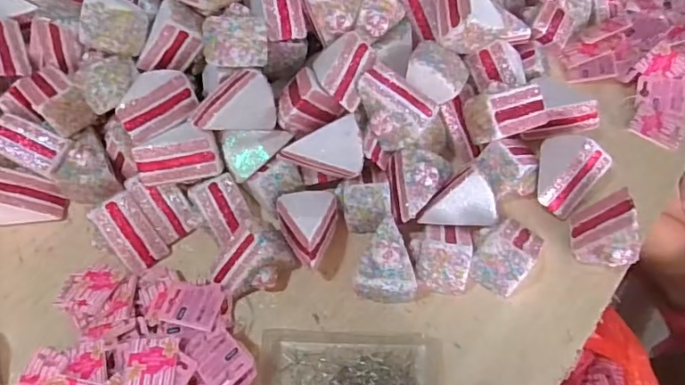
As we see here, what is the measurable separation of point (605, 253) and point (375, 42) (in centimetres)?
36.4

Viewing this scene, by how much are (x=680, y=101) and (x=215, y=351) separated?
700mm

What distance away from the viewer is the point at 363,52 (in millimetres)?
604

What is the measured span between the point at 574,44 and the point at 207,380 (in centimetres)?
69.9

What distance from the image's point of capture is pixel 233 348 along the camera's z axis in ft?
1.72

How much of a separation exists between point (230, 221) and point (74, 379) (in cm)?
22.7

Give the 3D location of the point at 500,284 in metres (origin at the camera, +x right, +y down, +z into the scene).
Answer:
(0.174, 0.102, 0.564)

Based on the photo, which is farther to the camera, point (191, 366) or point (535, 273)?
point (535, 273)

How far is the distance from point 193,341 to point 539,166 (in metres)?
0.45

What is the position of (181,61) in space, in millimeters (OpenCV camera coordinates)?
(-197, -161, 622)

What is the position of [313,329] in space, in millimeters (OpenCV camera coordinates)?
(-33, 153, 572)

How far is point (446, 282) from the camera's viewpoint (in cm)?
56.1

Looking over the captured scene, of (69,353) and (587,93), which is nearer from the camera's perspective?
(69,353)

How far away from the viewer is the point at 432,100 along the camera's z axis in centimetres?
59.9

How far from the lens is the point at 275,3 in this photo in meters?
0.61

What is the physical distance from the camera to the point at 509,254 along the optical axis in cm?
53.8

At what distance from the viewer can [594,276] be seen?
0.59 metres

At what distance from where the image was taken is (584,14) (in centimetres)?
77.5

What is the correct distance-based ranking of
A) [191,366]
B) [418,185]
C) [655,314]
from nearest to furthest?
[191,366]
[418,185]
[655,314]

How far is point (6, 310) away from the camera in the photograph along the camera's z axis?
1.991 feet

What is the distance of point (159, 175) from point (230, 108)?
12.0 centimetres

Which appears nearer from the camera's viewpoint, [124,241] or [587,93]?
[124,241]

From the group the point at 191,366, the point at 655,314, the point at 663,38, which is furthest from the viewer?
the point at 655,314
